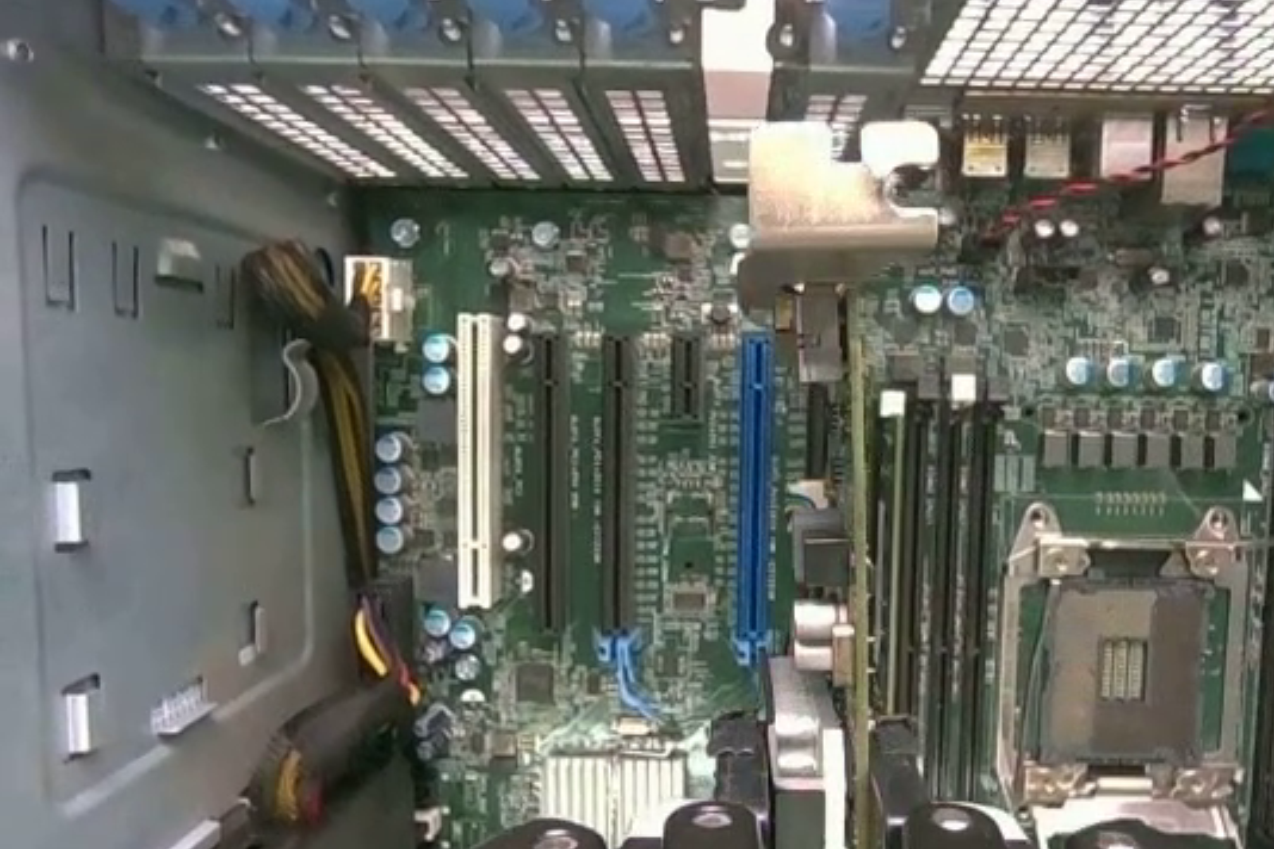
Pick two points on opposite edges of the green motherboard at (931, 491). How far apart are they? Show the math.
Actual size ≈ 26.7 cm
Edge pixels: (400, 521), (1272, 472)
Size in pixels = √((1272 − 400)² + (521 − 472)²) = 873 px
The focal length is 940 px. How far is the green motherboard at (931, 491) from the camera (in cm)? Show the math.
Depth = focal length × actual size / size in pixels = 940 × 26.7 / 873 = 28.7 cm
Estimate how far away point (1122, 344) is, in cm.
28.3
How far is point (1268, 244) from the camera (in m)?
0.282
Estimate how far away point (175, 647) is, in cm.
19.8
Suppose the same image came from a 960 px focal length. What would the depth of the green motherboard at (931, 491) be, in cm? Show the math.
Depth = focal length × actual size / size in pixels = 960 × 26.7 / 873 = 29.4 cm
